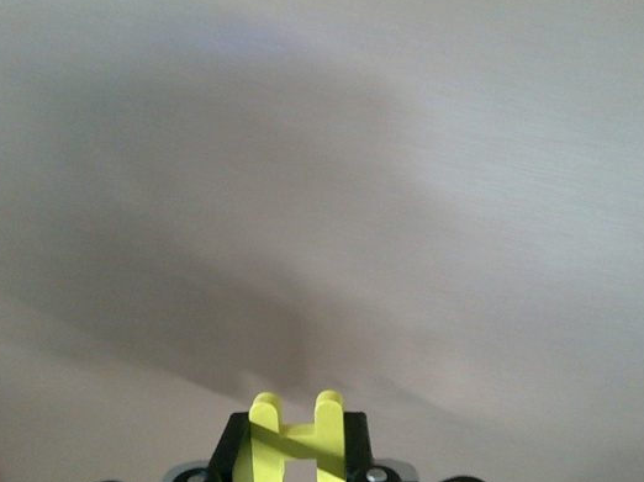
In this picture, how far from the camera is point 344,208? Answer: Around 6.9 in
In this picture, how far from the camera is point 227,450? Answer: Around 5.1 in
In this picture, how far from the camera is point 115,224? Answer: Around 7.1 in
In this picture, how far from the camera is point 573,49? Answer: Around 6.3 in
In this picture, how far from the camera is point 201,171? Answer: Around 6.9 in
